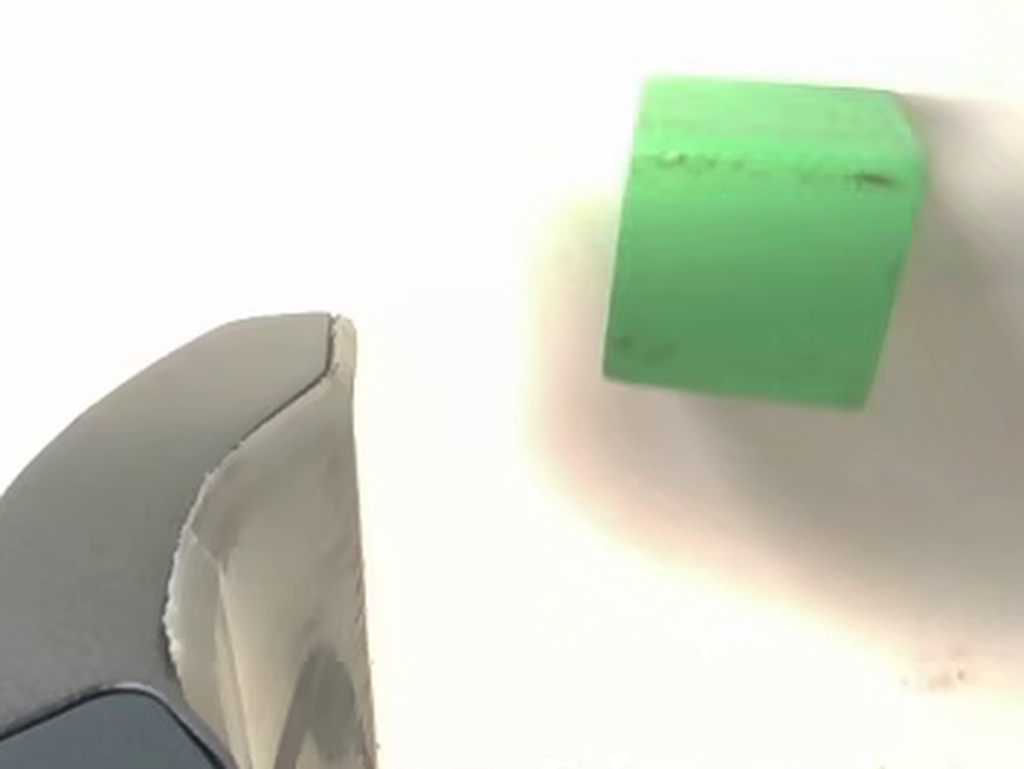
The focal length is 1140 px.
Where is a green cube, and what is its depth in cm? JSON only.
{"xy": [761, 242], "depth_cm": 16.2}
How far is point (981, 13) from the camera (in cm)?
17.5
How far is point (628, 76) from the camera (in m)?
0.193
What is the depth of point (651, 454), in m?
0.228
